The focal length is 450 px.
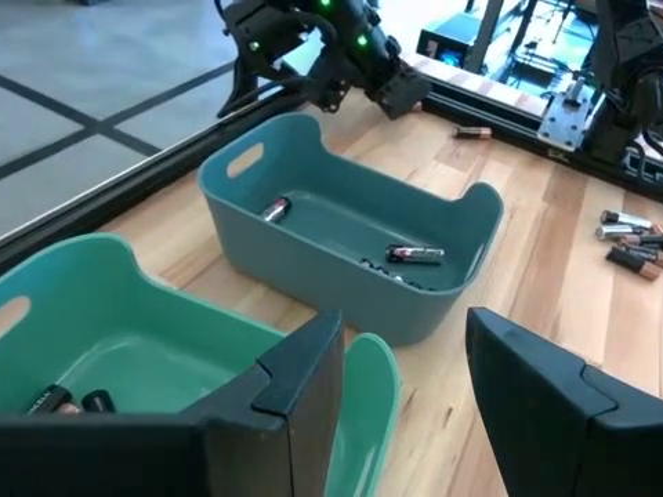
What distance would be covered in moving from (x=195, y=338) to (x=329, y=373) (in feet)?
0.716

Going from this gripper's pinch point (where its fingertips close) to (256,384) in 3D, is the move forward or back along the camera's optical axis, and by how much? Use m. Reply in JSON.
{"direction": "back", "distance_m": 0.040}

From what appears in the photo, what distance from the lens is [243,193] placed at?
37.2 cm

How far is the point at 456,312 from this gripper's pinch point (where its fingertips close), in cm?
26.0

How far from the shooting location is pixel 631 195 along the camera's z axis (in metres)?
0.509

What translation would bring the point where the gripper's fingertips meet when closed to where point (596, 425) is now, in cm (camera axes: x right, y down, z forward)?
(1.5, 0.3, -5.4)

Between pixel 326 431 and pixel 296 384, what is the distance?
0.023 metres

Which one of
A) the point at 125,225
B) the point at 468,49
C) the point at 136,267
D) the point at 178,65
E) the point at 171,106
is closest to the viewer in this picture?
the point at 136,267

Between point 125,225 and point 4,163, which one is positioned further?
point 4,163

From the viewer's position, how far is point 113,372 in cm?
28.3

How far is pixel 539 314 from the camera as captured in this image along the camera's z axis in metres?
0.360

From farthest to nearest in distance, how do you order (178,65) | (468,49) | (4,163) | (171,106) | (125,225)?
(178,65), (171,106), (468,49), (4,163), (125,225)

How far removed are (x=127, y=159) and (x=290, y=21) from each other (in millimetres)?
1584

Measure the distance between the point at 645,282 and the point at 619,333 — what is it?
3.38 inches

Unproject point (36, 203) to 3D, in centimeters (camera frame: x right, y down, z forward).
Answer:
(-100.1, -15.3, 159.8)

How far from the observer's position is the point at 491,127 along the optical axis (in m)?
0.569

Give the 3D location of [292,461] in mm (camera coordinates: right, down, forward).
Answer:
(-5, 30, 62)

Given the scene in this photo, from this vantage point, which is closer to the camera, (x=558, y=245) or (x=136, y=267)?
(x=136, y=267)

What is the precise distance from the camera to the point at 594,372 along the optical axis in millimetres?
69

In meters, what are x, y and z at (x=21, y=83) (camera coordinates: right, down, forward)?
(-1.422, -0.760, 2.168)

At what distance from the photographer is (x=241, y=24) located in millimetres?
459

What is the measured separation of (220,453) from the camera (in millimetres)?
40

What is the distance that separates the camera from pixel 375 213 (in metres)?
0.410

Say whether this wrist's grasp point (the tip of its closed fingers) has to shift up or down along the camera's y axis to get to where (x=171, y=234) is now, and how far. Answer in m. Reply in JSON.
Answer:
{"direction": "up", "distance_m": 0.032}

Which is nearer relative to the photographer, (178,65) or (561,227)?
(561,227)

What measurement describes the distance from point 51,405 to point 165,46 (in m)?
2.818

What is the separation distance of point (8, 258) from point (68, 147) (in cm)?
178.2
